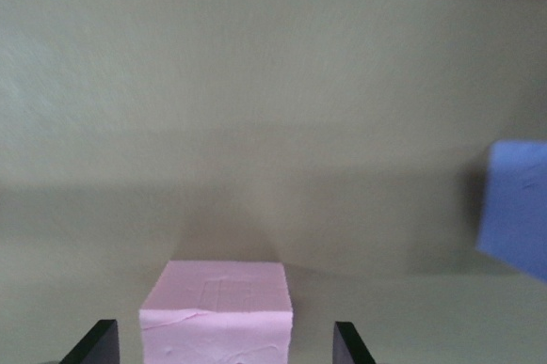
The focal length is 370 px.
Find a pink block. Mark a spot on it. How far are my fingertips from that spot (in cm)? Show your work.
Where the fingertips would meet: pixel (225, 342), depth ~ 16.4 cm
Pink block: pixel (217, 347), depth ~ 14.5 cm
Forward = object depth - fingertip depth = 14.5 - 16.4 = -1.9 cm
Right of the fingertips ~ -0.2 cm
Down from the fingertips ~ -0.5 cm
Straight-line distance = sqrt(forward**2 + right**2 + down**2) = sqrt((-1.9)**2 + (-0.2)**2 + (-0.5)**2) = 2.0 cm
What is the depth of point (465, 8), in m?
0.179
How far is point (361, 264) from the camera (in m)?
0.204
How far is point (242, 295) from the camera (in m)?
0.159
